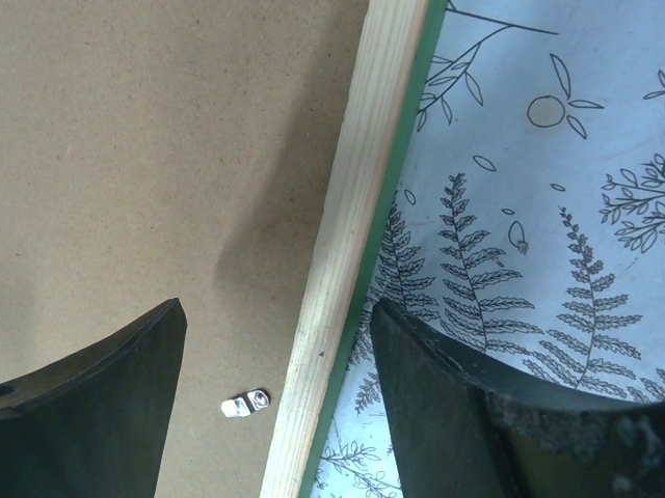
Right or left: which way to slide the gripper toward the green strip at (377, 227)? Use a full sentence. With the gripper as reference, the green strip at (377, 227) sits to the right.
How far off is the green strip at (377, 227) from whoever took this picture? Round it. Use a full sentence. The green strip at (377, 227) lies at roughly 0.14 m from the camera.
